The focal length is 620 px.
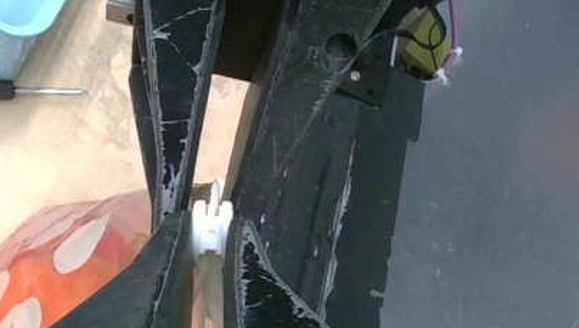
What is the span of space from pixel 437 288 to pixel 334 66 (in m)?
0.40

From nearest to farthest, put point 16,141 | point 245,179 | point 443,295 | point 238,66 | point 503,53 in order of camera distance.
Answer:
point 245,179 → point 238,66 → point 16,141 → point 443,295 → point 503,53

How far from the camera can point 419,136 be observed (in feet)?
1.83

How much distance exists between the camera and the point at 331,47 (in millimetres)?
148

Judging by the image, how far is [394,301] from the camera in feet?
1.60

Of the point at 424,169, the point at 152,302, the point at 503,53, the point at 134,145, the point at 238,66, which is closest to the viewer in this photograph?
the point at 152,302

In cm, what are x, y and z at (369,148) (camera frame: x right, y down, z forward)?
(6.5, -1.4, 52.8)

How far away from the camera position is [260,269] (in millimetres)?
108

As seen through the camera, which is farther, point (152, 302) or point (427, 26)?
point (427, 26)

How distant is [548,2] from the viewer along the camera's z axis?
2.381 ft

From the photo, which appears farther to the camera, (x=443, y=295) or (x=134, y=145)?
(x=443, y=295)

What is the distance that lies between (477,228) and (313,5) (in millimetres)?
454

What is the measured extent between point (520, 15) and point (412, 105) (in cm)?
22.1

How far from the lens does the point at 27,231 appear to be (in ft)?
1.21

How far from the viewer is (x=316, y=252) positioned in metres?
0.47

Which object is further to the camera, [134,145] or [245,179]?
[134,145]

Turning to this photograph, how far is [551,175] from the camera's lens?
62.3 cm

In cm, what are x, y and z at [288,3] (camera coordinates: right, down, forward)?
(0.0, -4.3, 16.3)

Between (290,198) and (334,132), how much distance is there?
0.07 metres

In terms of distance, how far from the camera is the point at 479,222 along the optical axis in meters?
0.56

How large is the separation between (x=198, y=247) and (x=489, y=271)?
465 mm

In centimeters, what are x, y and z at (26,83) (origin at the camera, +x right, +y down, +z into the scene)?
(-18.3, -5.6, 41.4)

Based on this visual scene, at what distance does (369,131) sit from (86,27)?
0.25 m
